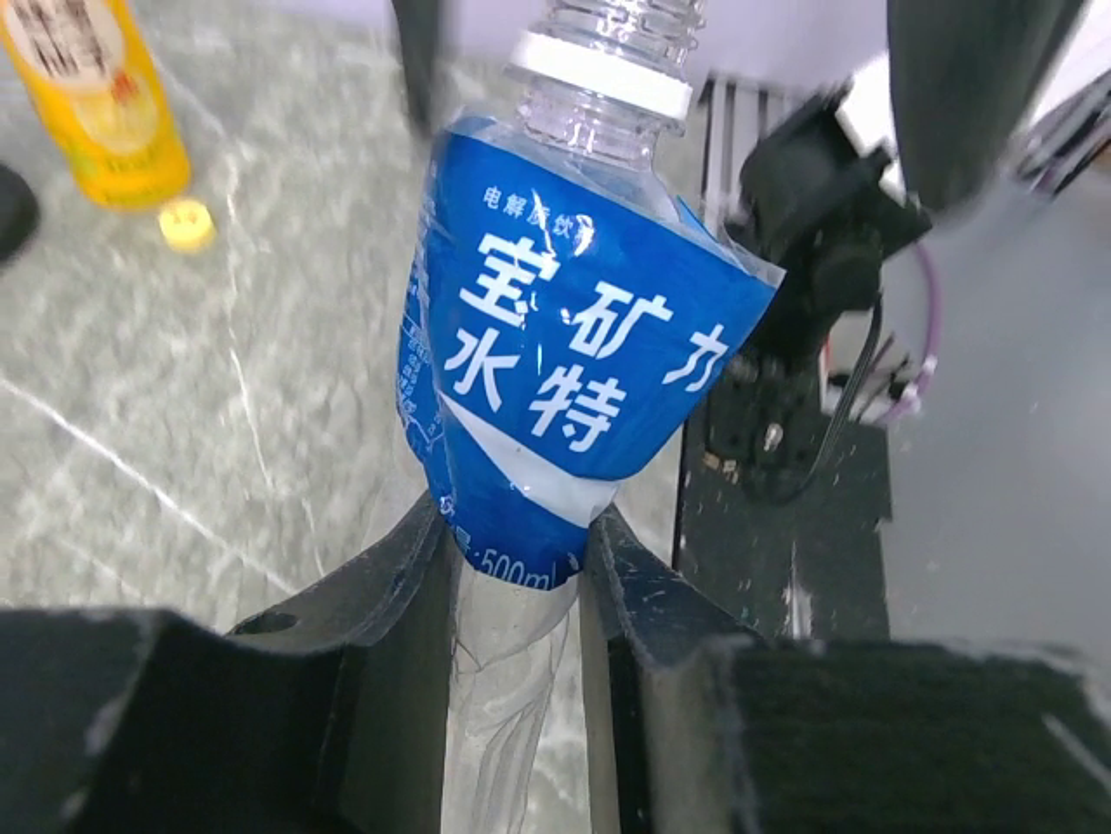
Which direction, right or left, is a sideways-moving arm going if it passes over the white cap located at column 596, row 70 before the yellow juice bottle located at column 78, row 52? Left.
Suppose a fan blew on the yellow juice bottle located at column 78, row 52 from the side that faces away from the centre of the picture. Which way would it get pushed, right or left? Right.
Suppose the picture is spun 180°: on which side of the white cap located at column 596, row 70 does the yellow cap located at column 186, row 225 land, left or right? Right.
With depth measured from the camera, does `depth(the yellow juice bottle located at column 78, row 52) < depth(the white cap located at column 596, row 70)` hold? No.
